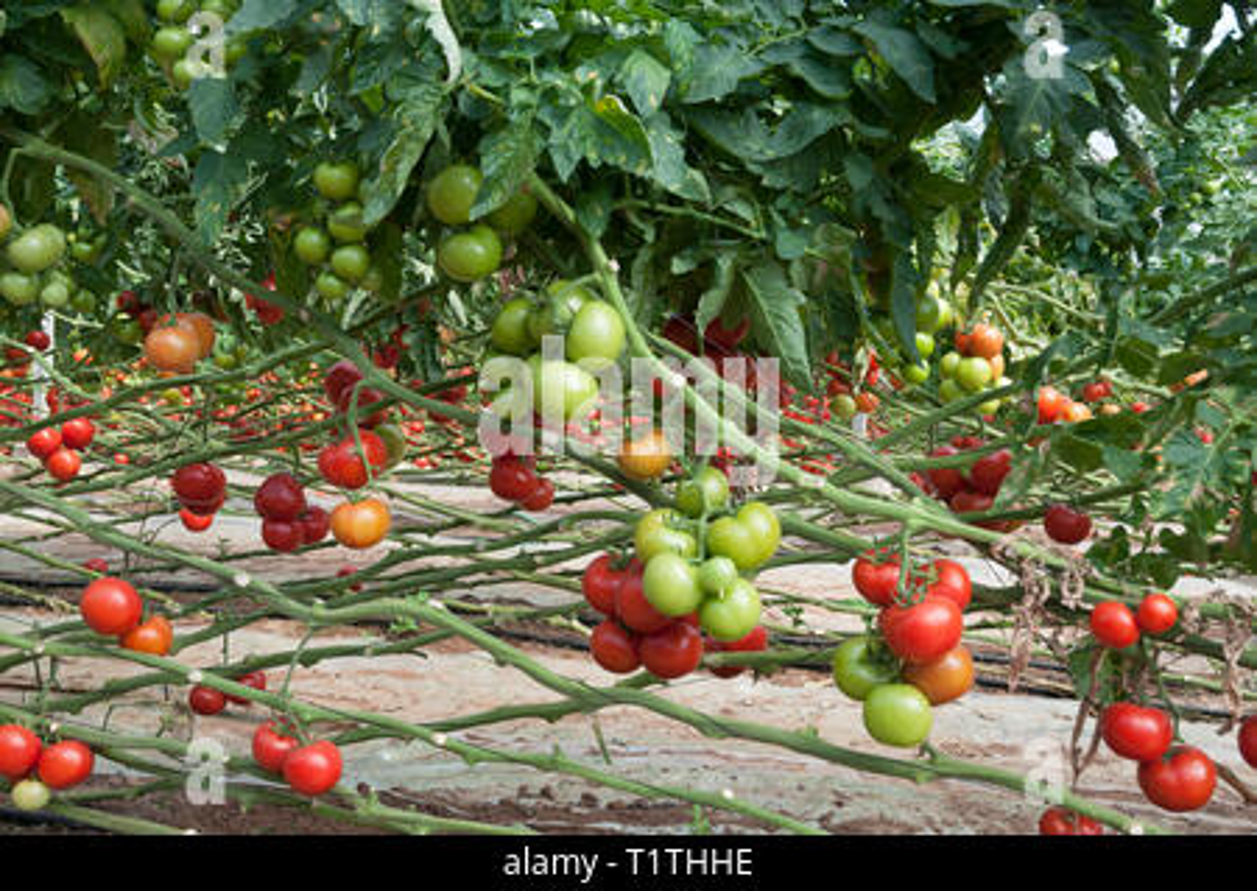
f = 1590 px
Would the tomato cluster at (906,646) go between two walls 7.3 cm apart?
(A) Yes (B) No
B
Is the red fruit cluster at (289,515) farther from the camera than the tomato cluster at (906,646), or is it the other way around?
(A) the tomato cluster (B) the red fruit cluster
B
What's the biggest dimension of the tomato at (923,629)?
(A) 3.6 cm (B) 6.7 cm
B
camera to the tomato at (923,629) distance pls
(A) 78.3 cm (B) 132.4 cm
B
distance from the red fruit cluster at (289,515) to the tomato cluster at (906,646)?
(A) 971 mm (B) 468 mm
A
